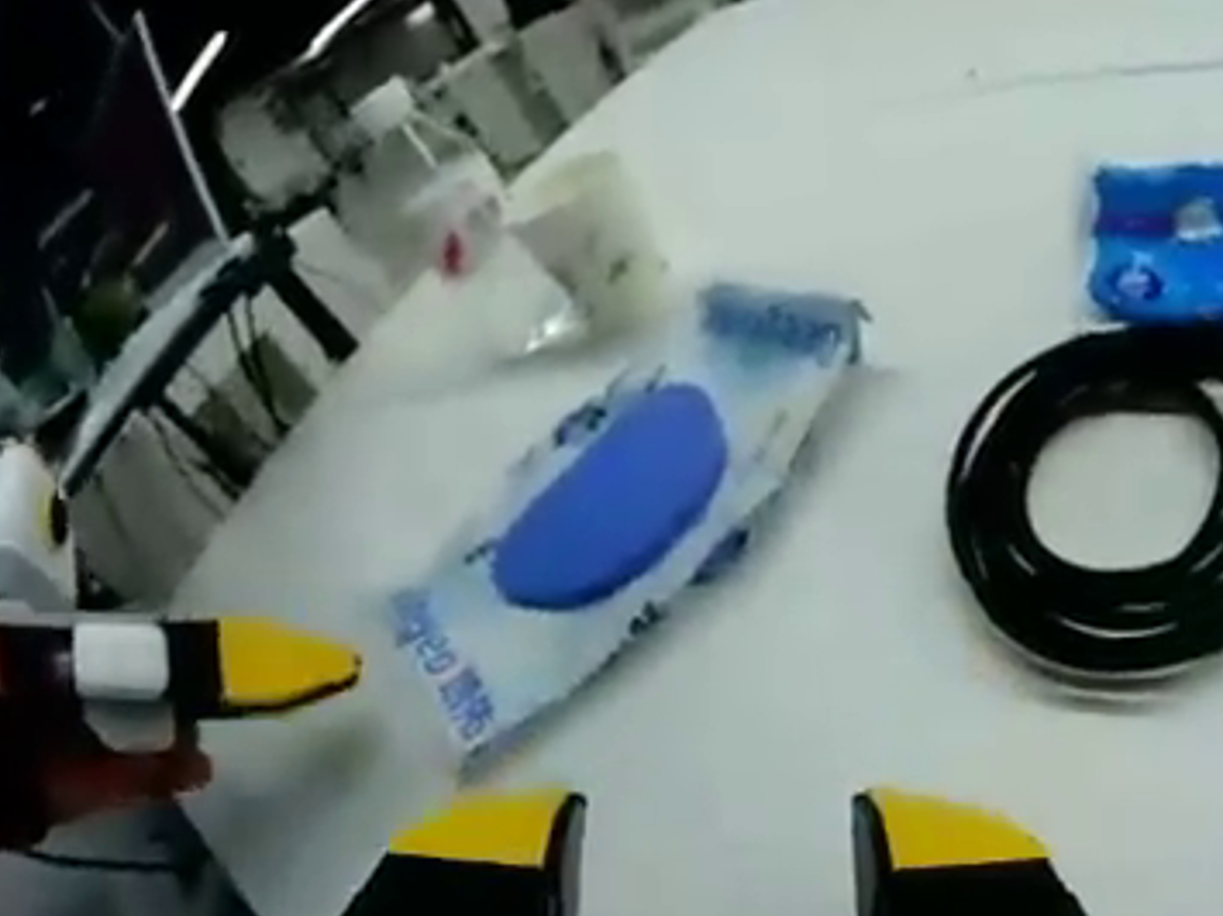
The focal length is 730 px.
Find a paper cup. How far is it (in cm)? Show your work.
Pixel: (583, 225)
Endpoints: (544, 266), (648, 222)
Span in pixels = √((648 − 544)² + (266 − 222)²) = 113 px
Actual span ≈ 5.7 cm
Distance = focal length × actual span / span in pixels = 730 × 5.7 / 113 = 36.8 cm
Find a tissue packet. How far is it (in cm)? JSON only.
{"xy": [769, 356], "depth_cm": 28.2}
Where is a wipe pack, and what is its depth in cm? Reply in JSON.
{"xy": [639, 504], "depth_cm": 26.5}
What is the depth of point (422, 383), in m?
0.480
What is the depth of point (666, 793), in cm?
19.2
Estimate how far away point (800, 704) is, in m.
0.193
